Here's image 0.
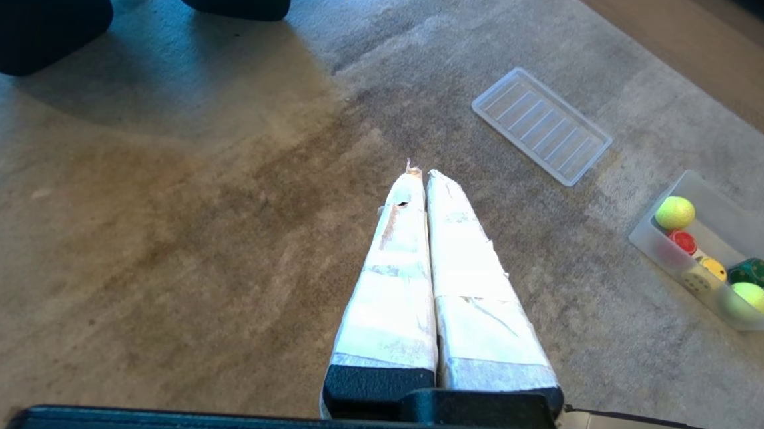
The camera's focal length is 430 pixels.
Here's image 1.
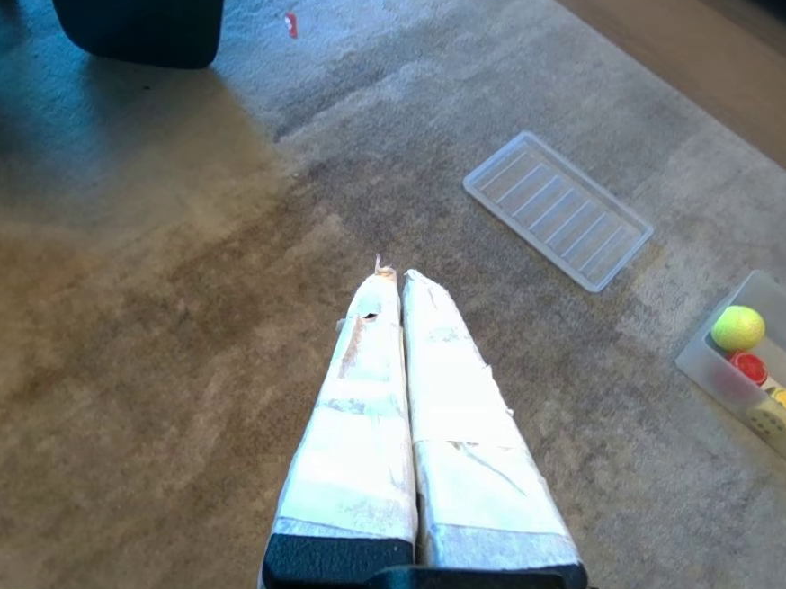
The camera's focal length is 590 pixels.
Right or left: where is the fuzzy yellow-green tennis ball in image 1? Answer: Right.
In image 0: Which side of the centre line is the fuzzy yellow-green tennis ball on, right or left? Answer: Right.
